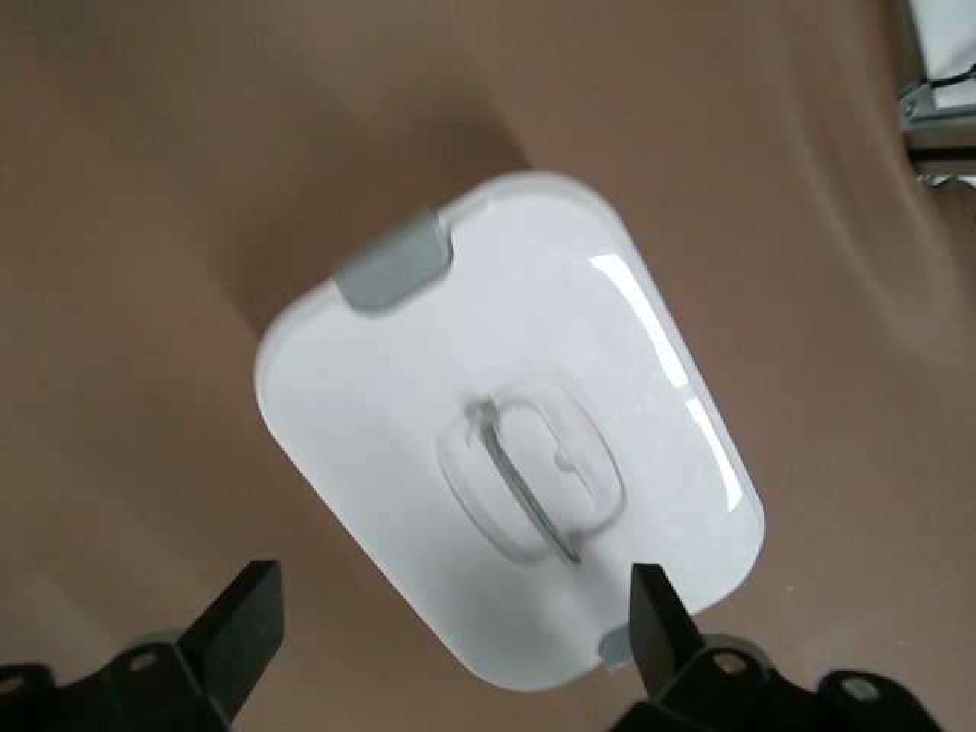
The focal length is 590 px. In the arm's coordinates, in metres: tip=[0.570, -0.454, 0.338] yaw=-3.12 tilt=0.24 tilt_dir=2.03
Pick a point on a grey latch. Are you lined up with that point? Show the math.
Grey latch: at (412, 255)
Going straight down, the gripper lands at: (440, 380)
Offset right in the image ≈ -0.011 m
Offset up in the image ≈ 0.074 m
Image right, in the arm's axes = (cos(yaw), sin(yaw)) = (cos(-3.12), sin(-3.12)) = (-1.000, -0.022)
Image up, in the arm's axes = (-sin(yaw), cos(yaw)) = (0.022, -1.000)
Move = offset right × image right + offset up × image up = -0.011 × (-1.000, -0.022) + 0.074 × (0.022, -1.000) = (0.013, -0.074) m
New position = tip + move = (0.570, -0.454) + (0.013, -0.074) = (0.583, -0.528) m
Length of the move = √(0.013² + (-0.074)²) = 0.075 m
Lined up (within 0.02 m)? 0.075 ≥ 0.02, so no
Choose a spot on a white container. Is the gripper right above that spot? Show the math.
White container: at (507, 321)
Going straight down, the gripper lands at: (440, 380)
Offset right in the image ≈ 0.040 m
Offset up in the image ≈ 0.034 m
Image right, in the arm's axes = (cos(yaw), sin(yaw)) = (cos(-3.12), sin(-3.12)) = (-1.000, -0.022)
Image up, in the arm's axes = (-sin(yaw), cos(yaw)) = (0.022, -1.000)
Move = offset right × image right + offset up × image up = 0.040 × (-1.000, -0.022) + 0.034 × (0.022, -1.000) = (-0.039, -0.035) m
New position = tip + move = (0.570, -0.454) + (-0.039, -0.035) = (0.531, -0.489) m
Length of the move = √((-0.039)² + (-0.035)²) = 0.052 m
Lined up (within 0.02 m)? 0.052 ≥ 0.02, so no
